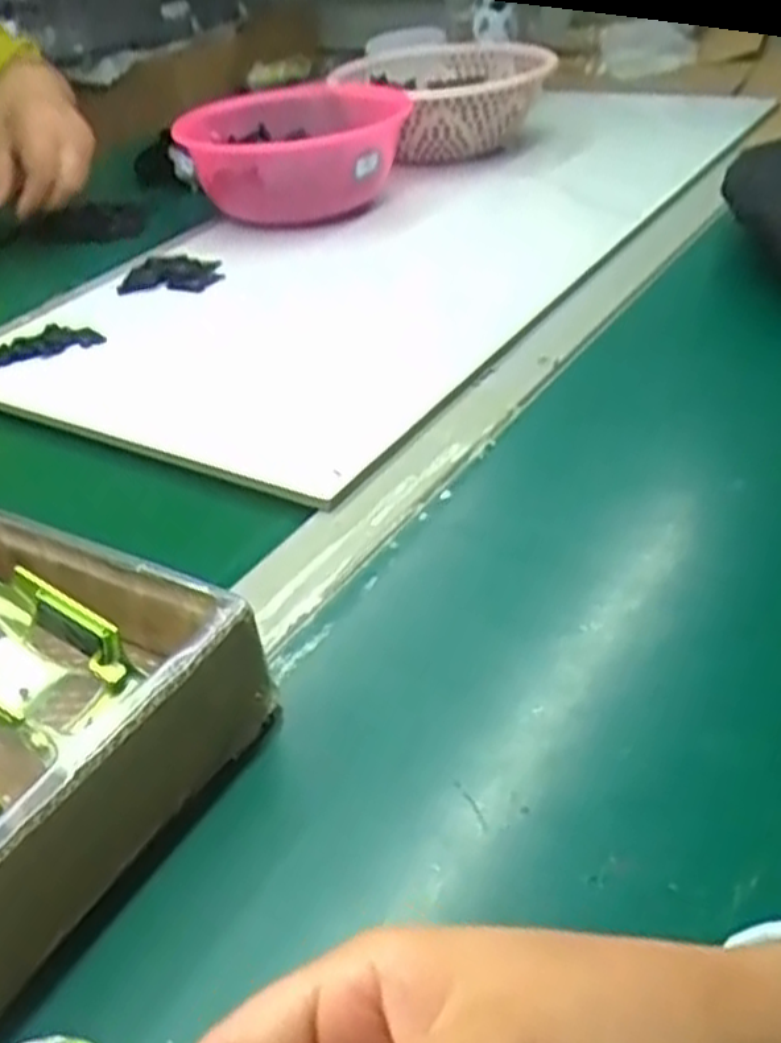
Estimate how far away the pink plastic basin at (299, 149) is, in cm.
83.8
